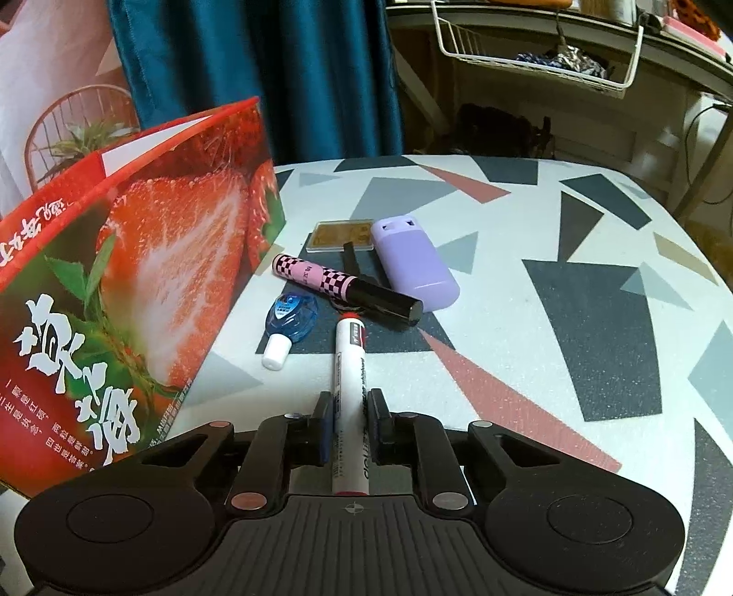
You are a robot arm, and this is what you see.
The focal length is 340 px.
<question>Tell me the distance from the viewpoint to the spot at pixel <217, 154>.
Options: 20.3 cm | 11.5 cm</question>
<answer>20.3 cm</answer>
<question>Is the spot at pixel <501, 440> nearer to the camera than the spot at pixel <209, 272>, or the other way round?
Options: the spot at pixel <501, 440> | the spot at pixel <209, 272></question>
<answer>the spot at pixel <501, 440></answer>
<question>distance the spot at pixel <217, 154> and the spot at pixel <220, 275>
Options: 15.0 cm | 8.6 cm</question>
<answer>8.6 cm</answer>
